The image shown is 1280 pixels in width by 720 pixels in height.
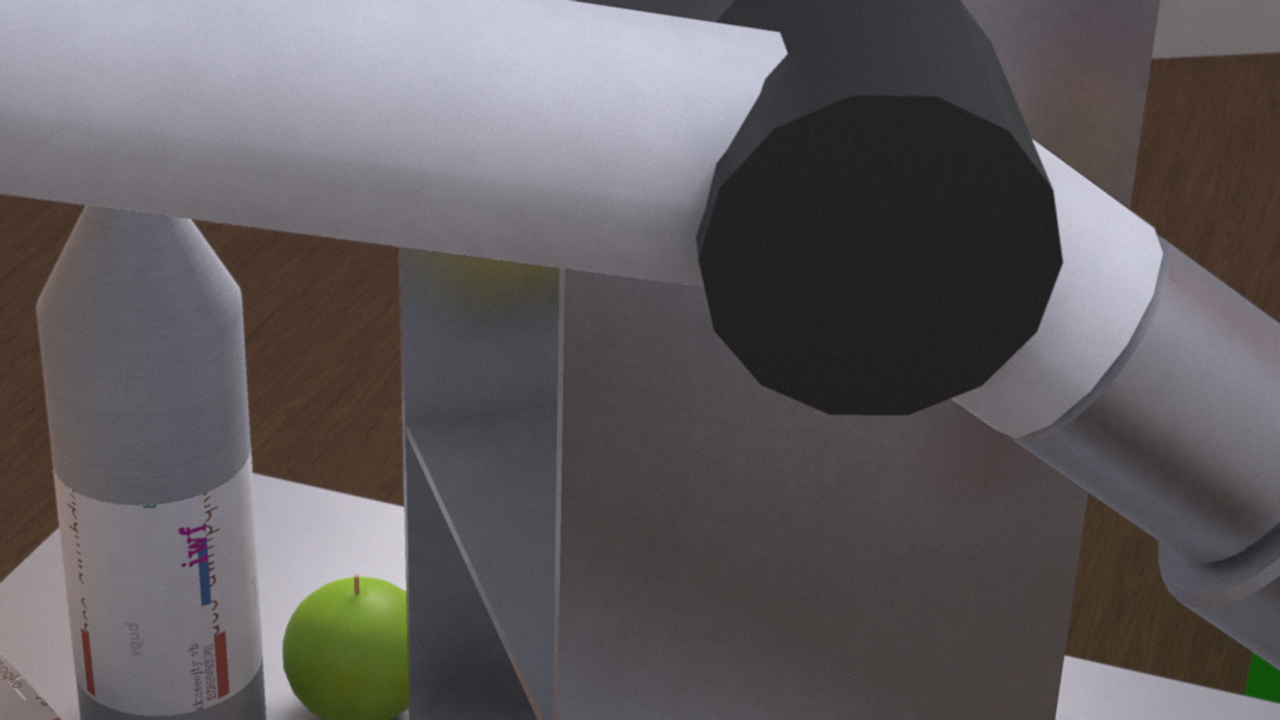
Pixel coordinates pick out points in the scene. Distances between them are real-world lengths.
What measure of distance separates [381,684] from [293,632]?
5.1 centimetres

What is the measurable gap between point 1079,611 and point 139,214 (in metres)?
1.771

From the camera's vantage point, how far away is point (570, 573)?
2.486 ft

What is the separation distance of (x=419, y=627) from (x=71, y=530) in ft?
0.539

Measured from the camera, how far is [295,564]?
1.265 meters

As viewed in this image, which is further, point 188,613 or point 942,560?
point 188,613

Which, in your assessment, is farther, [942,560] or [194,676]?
[194,676]

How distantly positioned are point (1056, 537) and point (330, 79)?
14.84 inches

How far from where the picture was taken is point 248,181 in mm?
540

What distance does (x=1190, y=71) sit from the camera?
397.7cm

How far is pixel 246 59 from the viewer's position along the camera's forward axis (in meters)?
0.530

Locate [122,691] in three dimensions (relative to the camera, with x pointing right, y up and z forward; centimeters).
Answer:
(-23.7, -15.2, 108.0)

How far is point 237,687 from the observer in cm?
110.0

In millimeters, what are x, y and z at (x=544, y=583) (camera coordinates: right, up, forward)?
(-36, -83, 878)

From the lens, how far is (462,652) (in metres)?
1.042

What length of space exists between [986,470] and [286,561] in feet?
1.870

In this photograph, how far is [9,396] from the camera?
9.576 ft

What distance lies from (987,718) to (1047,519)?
0.084 m

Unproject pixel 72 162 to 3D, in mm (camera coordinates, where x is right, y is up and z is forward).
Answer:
(-129, 45, 534)

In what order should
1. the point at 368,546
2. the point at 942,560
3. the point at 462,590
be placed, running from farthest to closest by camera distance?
the point at 368,546
the point at 462,590
the point at 942,560

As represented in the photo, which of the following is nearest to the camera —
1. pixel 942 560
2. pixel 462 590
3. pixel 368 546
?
pixel 942 560

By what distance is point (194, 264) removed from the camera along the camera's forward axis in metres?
1.005

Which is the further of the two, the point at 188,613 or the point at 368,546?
the point at 368,546
